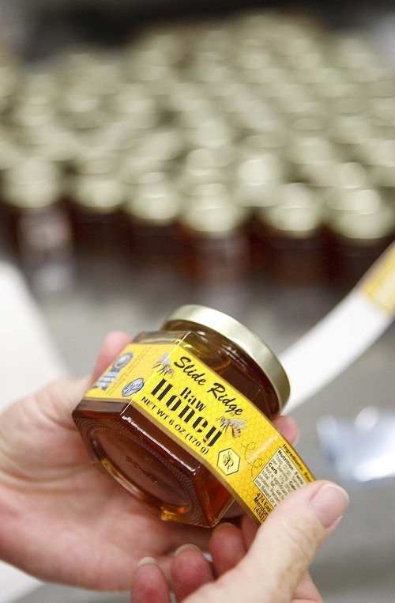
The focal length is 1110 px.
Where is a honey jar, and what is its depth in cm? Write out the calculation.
Location: (193, 421)
Edge pixels: (120, 354), (281, 497)
Span in pixels = sqrt((281 - 120)**2 + (497 - 354)**2) = 215 px
Physical span ~ 8.8 cm
Depth = focal length * physical span / span in pixels = 1110 * 8.8 / 215 = 45.4 cm
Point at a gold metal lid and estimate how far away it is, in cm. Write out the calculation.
Location: (238, 340)
Edge pixels: (182, 305), (289, 386)
Span in pixels = sqrt((289 - 182)**2 + (386 - 305)**2) = 134 px
Physical span ~ 5.8 cm
Depth = focal length * physical span / span in pixels = 1110 * 5.8 / 134 = 48.0 cm
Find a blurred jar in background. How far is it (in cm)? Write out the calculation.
Location: (291, 237)
Edge pixels: (291, 183), (292, 283)
Span in pixels = sqrt((292 - 291)**2 + (283 - 183)**2) = 100 px
Physical span ~ 6.4 cm
Depth = focal length * physical span / span in pixels = 1110 * 6.4 / 100 = 71.0 cm
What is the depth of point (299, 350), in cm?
66.5
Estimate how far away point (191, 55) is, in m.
0.97
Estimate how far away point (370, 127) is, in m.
0.80
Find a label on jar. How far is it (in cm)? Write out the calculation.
Location: (207, 421)
Edge pixels: (120, 354), (294, 489)
Span in pixels = sqrt((294 - 120)**2 + (489 - 354)**2) = 220 px
Physical span ~ 8.9 cm
Depth = focal length * physical span / span in pixels = 1110 * 8.9 / 220 = 44.9 cm
